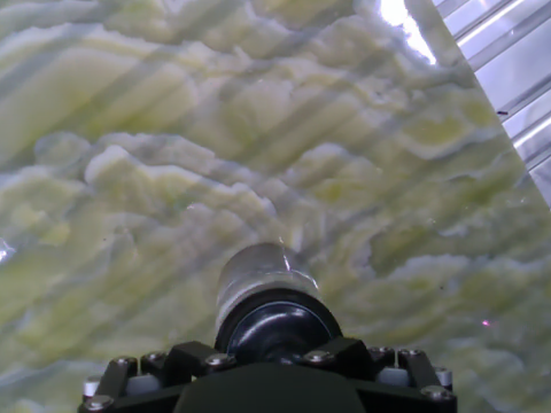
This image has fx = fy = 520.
Need depth of point [162, 308] from the camera. Roughly is fine. Spell it out. Answer: three hundred fifty-four millimetres
Which is nearest the camera out of point [109, 240] and point [519, 390]? Answer: point [109, 240]
Is point [535, 368] or is point [202, 152] the farther one from the camera? Answer: point [535, 368]
